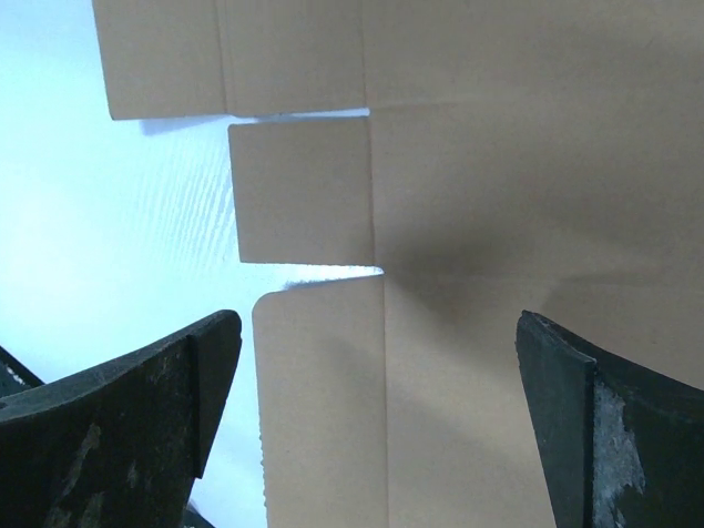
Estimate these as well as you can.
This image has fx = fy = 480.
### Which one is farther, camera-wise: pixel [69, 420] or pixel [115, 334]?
Pixel [115, 334]

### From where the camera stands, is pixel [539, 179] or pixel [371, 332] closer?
Pixel [539, 179]

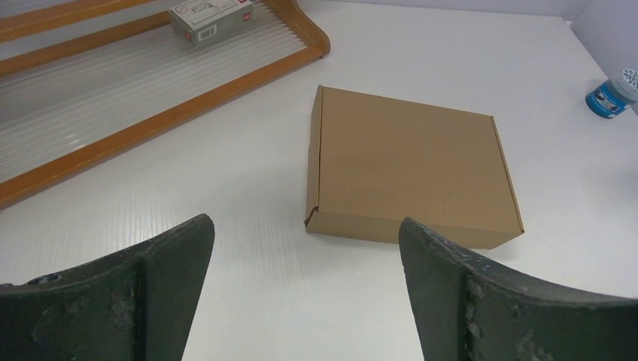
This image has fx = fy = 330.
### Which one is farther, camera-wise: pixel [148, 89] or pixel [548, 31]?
Pixel [548, 31]

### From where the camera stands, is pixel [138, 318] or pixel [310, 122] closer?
Pixel [138, 318]

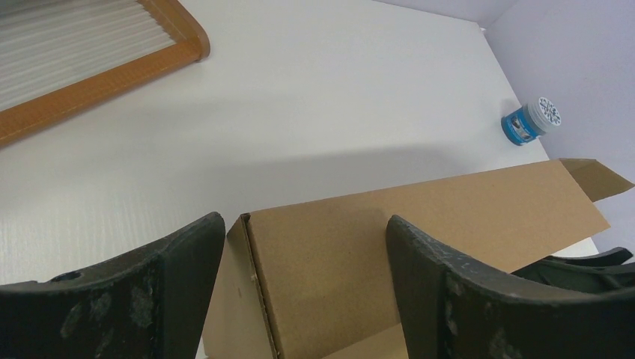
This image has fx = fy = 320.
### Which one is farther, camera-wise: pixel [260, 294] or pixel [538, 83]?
Pixel [538, 83]

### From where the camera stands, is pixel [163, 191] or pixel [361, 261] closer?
Pixel [361, 261]

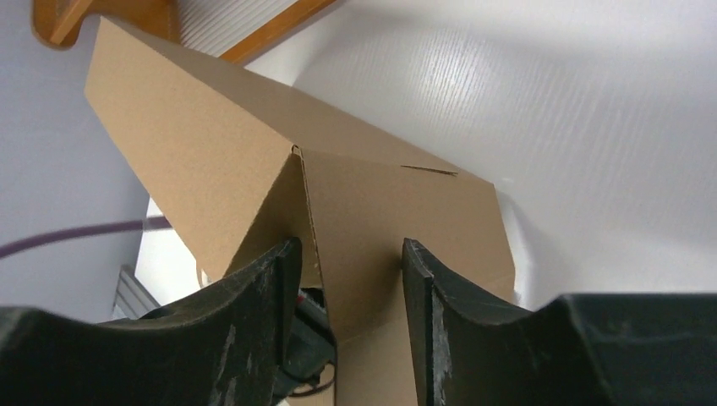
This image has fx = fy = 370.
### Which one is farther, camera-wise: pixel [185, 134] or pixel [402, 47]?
Pixel [402, 47]

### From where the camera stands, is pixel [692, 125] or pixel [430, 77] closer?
Pixel [692, 125]

